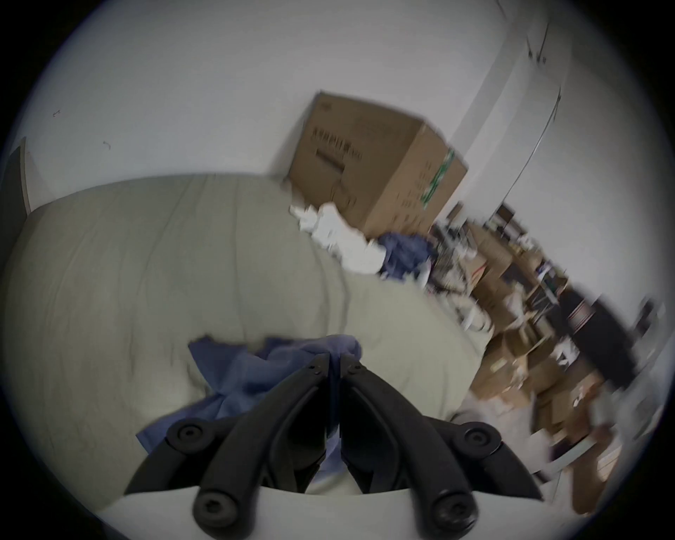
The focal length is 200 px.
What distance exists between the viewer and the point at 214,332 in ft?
0.981

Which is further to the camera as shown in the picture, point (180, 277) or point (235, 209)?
point (235, 209)

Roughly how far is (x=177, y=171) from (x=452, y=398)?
4.169 ft

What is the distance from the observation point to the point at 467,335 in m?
0.590

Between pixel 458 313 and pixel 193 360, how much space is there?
820 millimetres

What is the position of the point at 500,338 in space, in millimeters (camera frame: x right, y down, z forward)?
(991, 413, 907)

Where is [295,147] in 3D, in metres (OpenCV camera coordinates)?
(-0.218, -0.641, 0.897)

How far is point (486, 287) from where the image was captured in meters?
0.904

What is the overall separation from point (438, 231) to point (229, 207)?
1.020m

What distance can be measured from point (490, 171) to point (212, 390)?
10.437ft

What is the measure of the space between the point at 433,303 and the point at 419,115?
53.91 inches

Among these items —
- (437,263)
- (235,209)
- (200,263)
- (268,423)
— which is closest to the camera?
(268,423)

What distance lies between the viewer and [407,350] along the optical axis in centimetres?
44.9

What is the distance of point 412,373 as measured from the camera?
40.4 cm

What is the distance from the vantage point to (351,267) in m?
0.582

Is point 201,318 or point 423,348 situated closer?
point 201,318

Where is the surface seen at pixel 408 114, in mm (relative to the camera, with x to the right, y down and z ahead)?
(208, -458, 445)

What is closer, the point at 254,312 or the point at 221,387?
the point at 221,387

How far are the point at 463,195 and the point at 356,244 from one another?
2477mm

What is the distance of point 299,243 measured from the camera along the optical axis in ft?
1.909

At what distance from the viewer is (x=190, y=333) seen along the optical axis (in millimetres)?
276

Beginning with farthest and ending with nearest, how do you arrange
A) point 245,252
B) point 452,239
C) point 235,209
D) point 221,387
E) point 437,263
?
point 452,239
point 437,263
point 235,209
point 245,252
point 221,387

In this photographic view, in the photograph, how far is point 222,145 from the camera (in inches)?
26.59
